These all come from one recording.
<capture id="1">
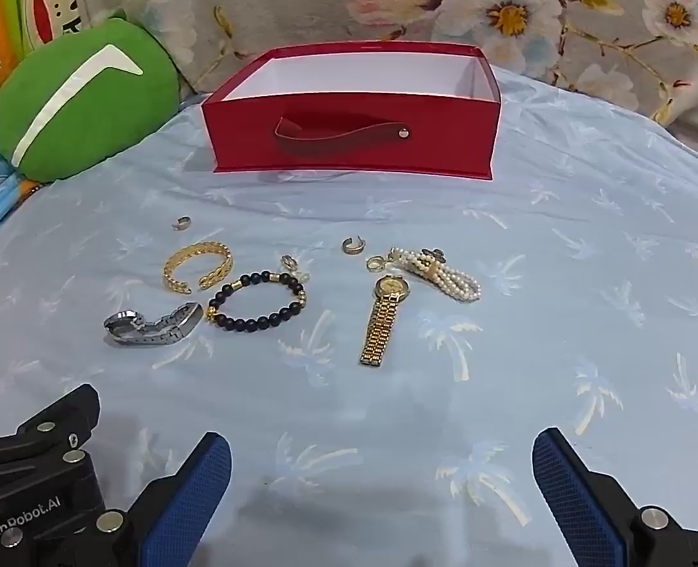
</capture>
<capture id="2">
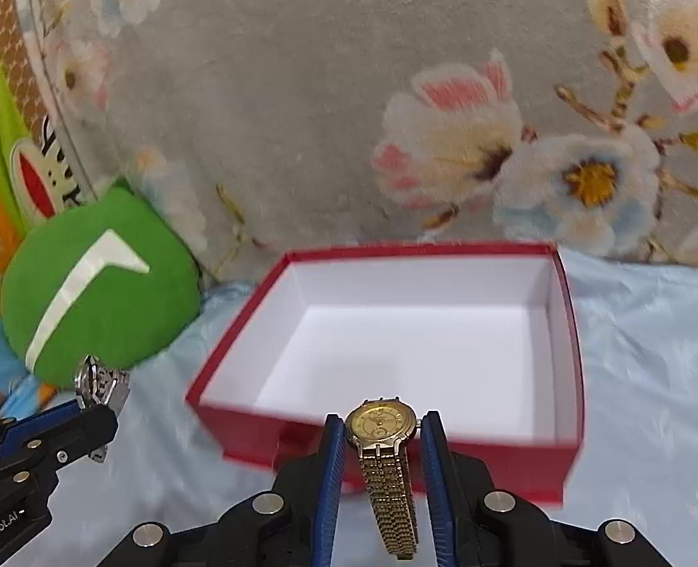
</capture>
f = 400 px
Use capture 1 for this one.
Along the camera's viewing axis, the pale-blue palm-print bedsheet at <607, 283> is 283 mm out.
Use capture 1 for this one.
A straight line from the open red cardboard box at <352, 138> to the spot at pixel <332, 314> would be 206 mm long.
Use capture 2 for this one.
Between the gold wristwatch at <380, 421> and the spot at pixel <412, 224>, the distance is 423 mm.
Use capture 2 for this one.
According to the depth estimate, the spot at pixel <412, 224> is 515 mm from the camera.
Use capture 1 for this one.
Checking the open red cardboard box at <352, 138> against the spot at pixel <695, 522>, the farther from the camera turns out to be the open red cardboard box at <352, 138>.
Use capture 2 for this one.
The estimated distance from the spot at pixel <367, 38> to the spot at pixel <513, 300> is 339 mm.
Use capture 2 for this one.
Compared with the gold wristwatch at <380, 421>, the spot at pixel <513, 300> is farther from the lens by 326 mm.
